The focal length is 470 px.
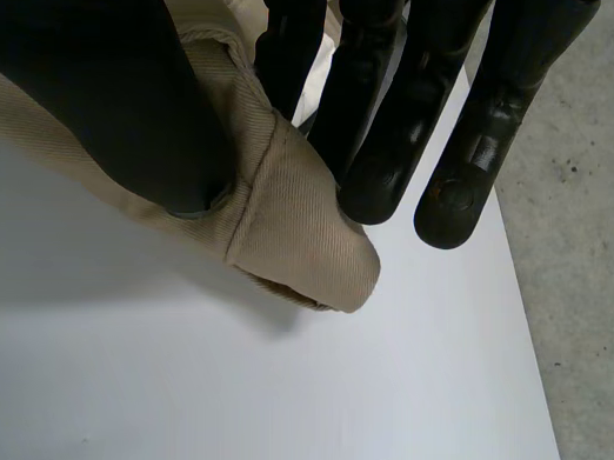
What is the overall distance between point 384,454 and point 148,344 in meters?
0.123

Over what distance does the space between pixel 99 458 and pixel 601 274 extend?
47.4 centimetres

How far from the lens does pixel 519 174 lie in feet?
1.631

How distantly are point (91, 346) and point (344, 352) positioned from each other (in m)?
0.108

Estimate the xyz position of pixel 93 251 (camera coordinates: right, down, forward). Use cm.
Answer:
(-5.4, 0.5, 11.6)

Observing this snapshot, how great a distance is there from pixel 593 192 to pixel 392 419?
367 millimetres

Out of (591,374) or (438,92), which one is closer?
(438,92)

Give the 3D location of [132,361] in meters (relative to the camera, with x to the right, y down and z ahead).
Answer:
(-0.044, 0.033, 0.117)

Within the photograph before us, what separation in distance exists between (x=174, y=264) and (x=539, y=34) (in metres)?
0.110

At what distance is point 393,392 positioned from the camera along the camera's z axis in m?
0.214

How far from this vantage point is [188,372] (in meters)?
0.129

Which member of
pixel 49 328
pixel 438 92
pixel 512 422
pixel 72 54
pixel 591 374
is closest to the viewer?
pixel 72 54

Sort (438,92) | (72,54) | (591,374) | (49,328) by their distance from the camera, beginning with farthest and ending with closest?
(591,374) → (438,92) → (49,328) → (72,54)

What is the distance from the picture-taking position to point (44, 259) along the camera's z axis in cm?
10.6

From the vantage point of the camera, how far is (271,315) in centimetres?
16.1

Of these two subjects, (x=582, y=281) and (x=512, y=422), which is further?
(x=582, y=281)

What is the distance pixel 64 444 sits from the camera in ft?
0.325

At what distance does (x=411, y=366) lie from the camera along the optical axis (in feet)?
0.769

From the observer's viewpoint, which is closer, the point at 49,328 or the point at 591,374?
the point at 49,328

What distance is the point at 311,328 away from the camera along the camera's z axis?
177 millimetres

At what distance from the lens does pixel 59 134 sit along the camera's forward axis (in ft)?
0.368

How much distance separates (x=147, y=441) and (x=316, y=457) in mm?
69

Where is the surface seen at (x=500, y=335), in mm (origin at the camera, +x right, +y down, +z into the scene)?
(159, 87, 381)
